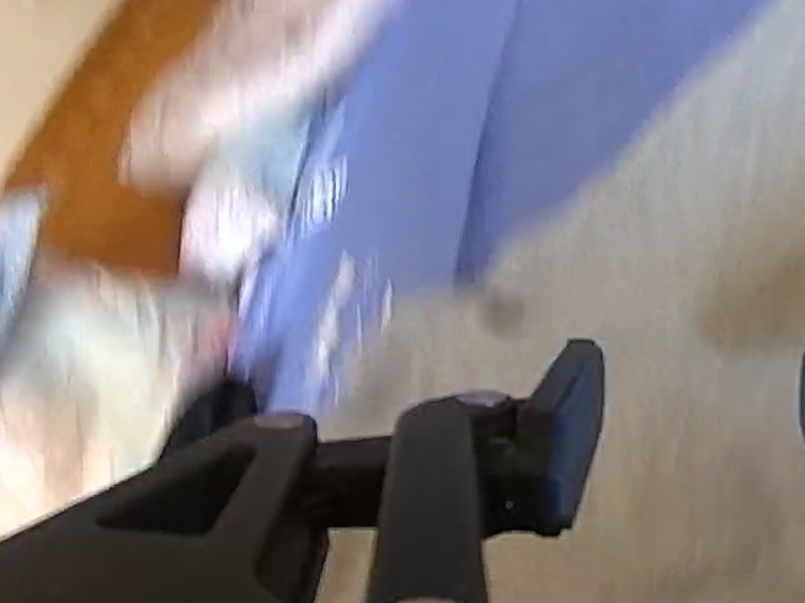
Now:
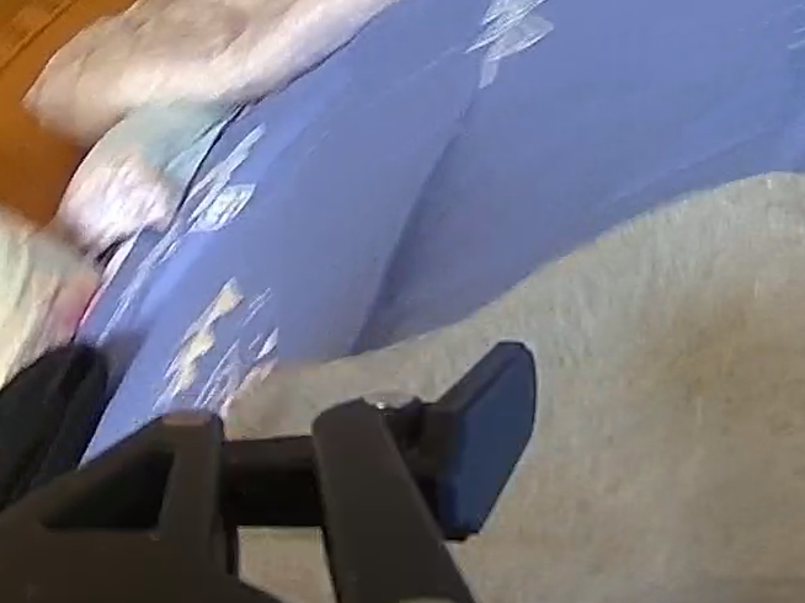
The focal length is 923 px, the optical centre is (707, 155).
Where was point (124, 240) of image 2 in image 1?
[248, 267]
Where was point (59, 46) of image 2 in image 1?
[133, 109]
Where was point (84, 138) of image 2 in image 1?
[182, 184]
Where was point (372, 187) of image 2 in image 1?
[449, 119]
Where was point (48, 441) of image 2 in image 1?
hidden
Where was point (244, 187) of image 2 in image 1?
[340, 171]
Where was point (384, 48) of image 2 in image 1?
out of view
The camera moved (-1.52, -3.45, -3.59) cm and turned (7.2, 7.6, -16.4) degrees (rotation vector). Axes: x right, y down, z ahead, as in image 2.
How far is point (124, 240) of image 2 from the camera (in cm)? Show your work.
Match in image 1: (248, 267)
Lens distortion: too large to triangulate
Estimated depth ≈ 110.5 cm
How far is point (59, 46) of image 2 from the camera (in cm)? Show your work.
Match in image 1: (133, 109)
Lens distortion: too large to triangulate
Estimated depth ≈ 141.3 cm
